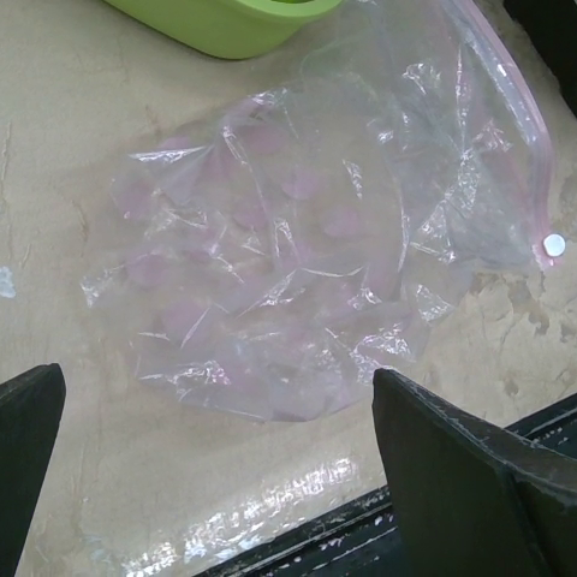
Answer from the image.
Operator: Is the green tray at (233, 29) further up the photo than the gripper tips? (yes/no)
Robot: yes
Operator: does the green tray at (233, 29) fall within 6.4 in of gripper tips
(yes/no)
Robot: no
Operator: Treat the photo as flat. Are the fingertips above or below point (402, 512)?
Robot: above
